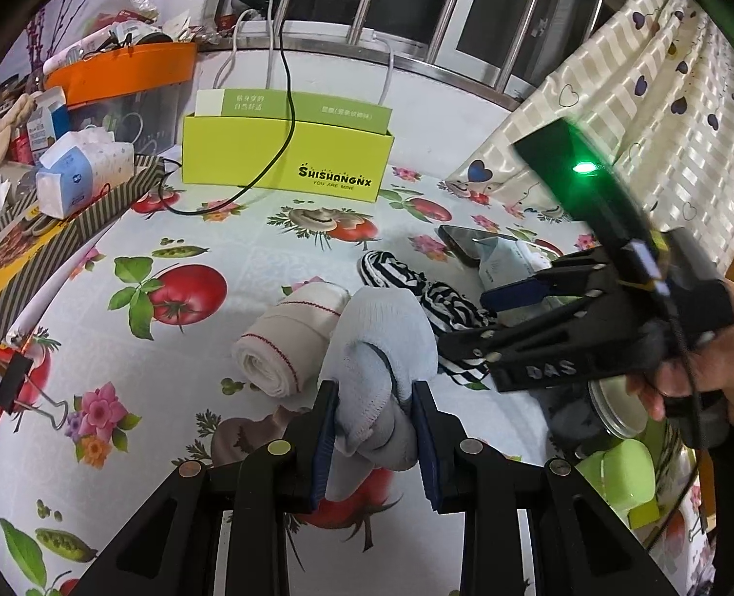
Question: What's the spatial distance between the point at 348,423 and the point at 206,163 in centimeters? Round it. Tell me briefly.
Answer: Around 37 centimeters, point to point.

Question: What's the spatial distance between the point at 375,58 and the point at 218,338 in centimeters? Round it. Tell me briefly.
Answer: Around 50 centimeters, point to point.

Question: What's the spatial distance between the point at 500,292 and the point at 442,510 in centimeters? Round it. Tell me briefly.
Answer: Around 18 centimeters, point to point.

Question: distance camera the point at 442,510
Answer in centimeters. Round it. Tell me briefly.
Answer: 6 centimeters or so.

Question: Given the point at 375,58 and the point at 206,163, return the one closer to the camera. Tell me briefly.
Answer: The point at 206,163 is in front.

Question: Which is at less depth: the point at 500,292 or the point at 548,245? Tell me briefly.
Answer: Should be the point at 500,292.

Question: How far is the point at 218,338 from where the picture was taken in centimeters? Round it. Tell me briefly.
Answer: It's about 18 centimeters away.

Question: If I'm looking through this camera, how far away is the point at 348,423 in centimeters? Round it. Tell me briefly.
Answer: The point at 348,423 sits about 10 centimeters away.

